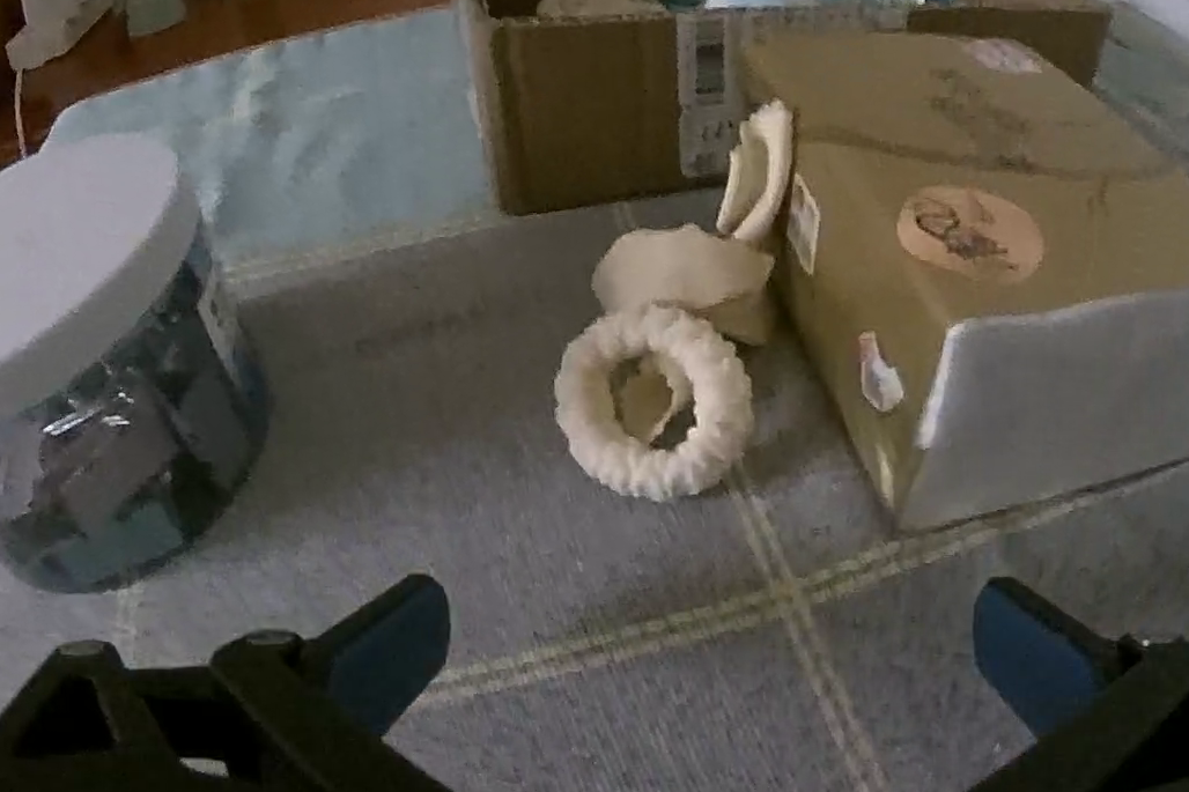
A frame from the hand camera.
After a left-right flip of the picture, where would the cream scrunchie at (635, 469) sit relative to the white lid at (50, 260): right or left?
left

Reading the image from its left edge, does the white lid come later than the cream scrunchie?
no

